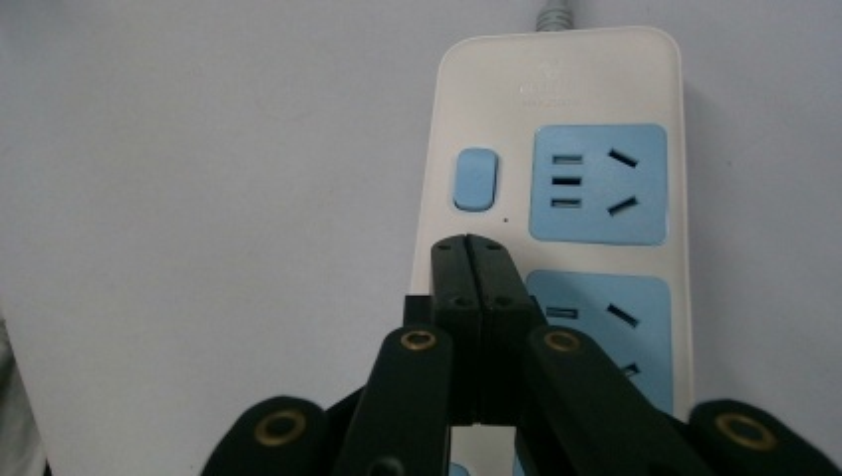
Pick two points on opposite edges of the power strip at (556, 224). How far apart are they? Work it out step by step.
Physical span ≈ 6.9 cm
Edges: (420, 228), (686, 222)
Span in the image = √((686 - 420)² + (228 - 222)²) = 266 px
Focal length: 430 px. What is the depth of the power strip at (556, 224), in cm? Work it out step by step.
Distance from the camera = focal length · physical span / span in the image = 430 · 6.9 / 266 = 11.2 cm
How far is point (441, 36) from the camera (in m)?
0.17
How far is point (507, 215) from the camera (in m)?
0.12
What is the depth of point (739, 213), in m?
0.13
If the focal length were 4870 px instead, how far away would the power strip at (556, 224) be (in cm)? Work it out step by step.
Distance from the camera = focal length · physical span / span in the image = 4870 · 6.9 / 266 = 126.3 cm
